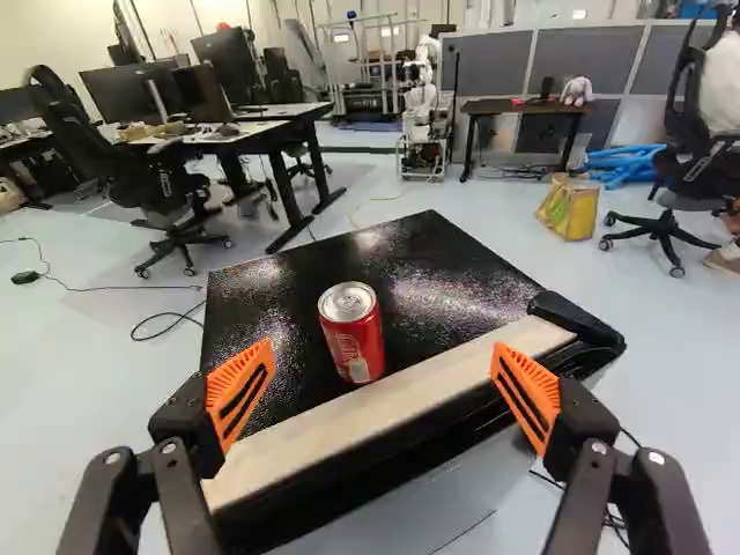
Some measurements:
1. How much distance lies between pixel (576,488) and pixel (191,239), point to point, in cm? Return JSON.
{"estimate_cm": 251.2}
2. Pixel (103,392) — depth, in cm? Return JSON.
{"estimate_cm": 123.2}
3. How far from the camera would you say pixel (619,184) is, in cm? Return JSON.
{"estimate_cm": 245.6}
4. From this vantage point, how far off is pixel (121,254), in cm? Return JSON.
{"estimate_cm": 220.8}
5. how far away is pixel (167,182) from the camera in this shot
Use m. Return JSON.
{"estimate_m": 1.533}
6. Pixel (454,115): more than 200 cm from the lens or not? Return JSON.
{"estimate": true}
